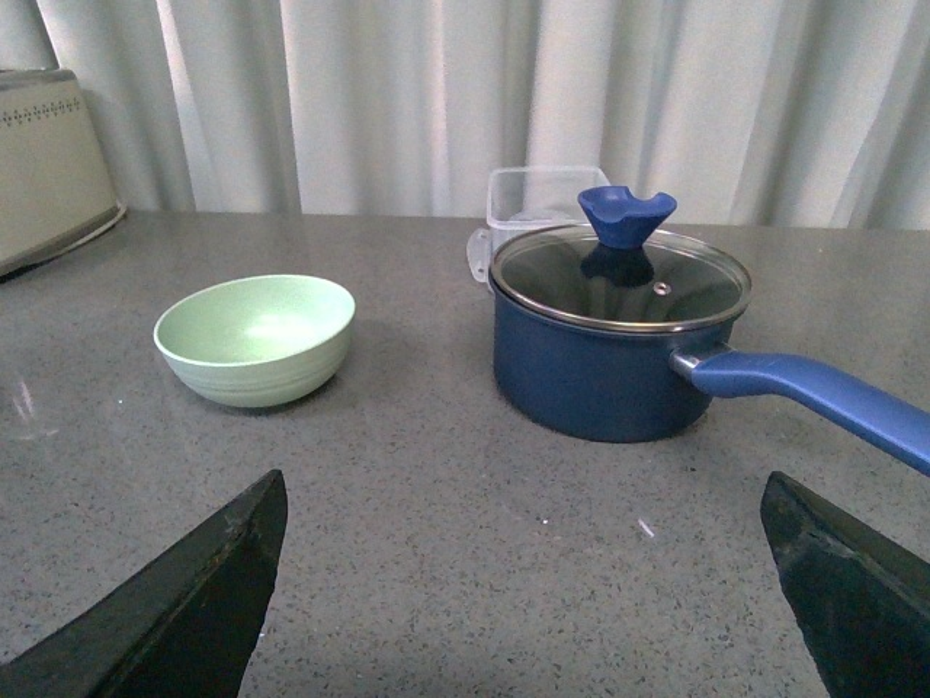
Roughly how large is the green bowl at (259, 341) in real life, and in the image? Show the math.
True span ≈ 12.5 cm
Opposite edges: (154, 341), (349, 341)
Span in pixels = 349 - 154 = 195 px
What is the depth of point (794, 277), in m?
0.605
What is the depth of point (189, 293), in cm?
56.9
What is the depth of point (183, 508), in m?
0.323
